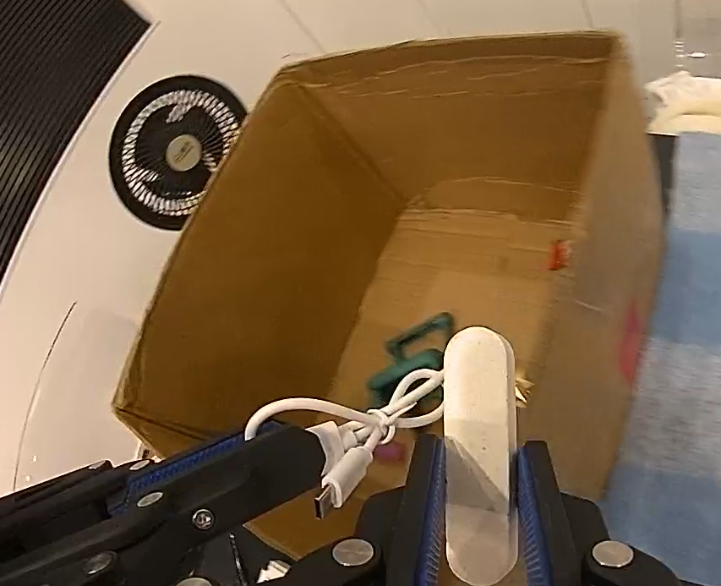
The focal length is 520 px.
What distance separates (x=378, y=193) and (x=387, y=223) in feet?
0.11

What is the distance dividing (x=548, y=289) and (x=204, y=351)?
0.28 metres

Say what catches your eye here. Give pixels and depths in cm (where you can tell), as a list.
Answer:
- cable (372, 424)
- long white oval case (477, 429): 12.0 cm

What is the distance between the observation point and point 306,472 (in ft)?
0.45

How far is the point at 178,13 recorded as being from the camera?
1179 mm

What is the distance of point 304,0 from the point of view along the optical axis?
4.492 feet

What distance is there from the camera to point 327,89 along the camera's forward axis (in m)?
0.40

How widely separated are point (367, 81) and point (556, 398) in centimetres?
28.2

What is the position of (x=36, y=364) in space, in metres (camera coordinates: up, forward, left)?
(-0.149, 1.055, 0.781)

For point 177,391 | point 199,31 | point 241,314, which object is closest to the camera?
point 177,391

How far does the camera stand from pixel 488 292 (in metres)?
0.44

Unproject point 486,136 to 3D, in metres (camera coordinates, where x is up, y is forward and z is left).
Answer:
(0.121, 0.378, -0.093)

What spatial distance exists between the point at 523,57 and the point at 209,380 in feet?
1.03

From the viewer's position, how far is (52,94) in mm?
991

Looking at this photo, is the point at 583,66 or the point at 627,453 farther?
the point at 627,453

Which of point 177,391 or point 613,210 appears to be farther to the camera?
point 177,391

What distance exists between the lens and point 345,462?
0.471 ft

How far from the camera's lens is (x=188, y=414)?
37.5 cm
